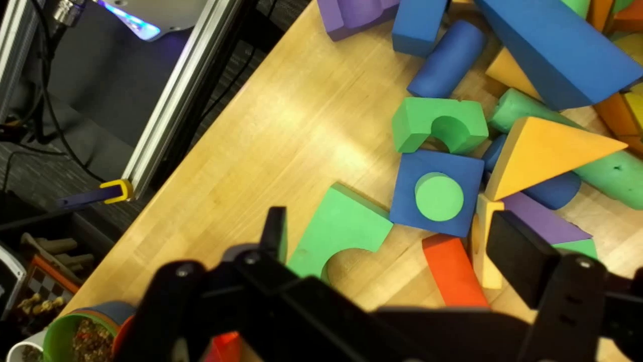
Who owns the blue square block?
The photo can't show that.

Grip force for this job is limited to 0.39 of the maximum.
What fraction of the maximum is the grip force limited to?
0.39 of the maximum

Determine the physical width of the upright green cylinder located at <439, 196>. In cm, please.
3.9 cm

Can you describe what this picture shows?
A black gripper is over a light wooden table scattered with colourful foam-like blocks, with cables and a metal frame off to the side.

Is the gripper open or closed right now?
It is open.

